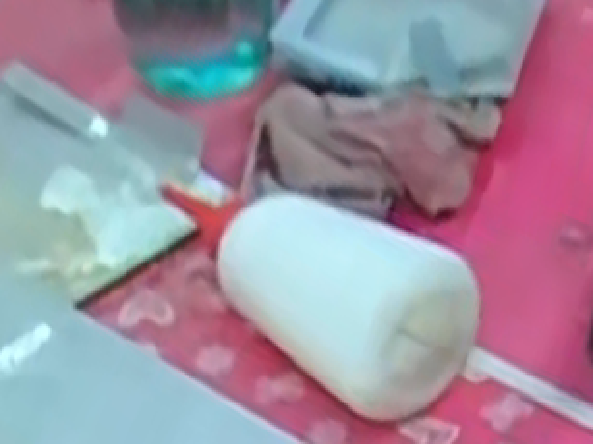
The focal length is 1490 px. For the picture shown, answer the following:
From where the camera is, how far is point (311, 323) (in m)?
0.529

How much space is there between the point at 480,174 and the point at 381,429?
6.19 inches

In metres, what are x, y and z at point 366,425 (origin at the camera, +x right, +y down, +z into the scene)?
(0.025, 0.073, 0.538)

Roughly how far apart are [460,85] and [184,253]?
15.1cm

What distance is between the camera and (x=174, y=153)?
2.163 feet

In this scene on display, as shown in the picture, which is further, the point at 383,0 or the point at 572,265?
the point at 383,0

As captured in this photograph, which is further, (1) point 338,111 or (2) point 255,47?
(2) point 255,47

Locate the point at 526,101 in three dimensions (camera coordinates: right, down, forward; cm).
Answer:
(10.7, -5.7, 69.2)

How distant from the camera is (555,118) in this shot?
0.666m

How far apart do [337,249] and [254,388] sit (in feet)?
0.221

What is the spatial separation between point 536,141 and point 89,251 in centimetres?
20.3

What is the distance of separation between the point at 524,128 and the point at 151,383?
234mm

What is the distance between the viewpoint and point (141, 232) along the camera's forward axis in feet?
2.059

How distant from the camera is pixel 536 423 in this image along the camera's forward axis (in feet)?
1.778

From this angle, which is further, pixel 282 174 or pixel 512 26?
pixel 512 26

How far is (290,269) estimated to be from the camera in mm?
540

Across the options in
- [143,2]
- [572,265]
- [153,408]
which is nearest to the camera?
[153,408]

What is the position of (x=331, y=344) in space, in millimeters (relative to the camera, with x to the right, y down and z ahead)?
(12, 43, 525)

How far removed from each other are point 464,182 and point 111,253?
0.498ft

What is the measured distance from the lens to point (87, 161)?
0.670m

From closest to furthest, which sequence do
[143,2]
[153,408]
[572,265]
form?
[153,408], [572,265], [143,2]

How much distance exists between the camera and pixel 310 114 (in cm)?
65.7

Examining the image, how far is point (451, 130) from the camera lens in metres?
0.652
